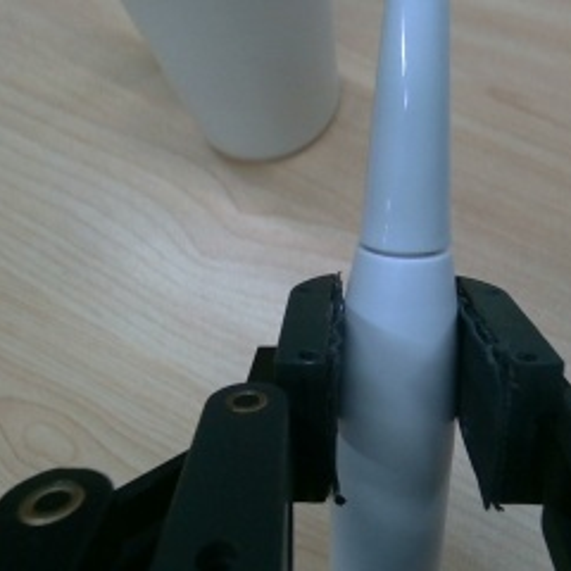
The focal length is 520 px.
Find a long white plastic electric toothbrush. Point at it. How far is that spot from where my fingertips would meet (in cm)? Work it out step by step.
Where the fingertips would meet: at (389, 315), depth ≈ 11.2 cm
Long white plastic electric toothbrush: at (396, 408), depth ≈ 9.0 cm
Forward = object depth − fingertip depth = 9.0 − 11.2 = -2.2 cm
Right of the fingertips ≈ -0.1 cm
Down from the fingertips ≈ 1.5 cm
Total distance = √(forward² + right² + down²) = √((-2.2)² + (-0.1)² + 1.5²) = 2.7 cm
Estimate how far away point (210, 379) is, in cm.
20.2
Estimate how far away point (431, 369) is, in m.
0.09
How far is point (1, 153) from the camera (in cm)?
25.2
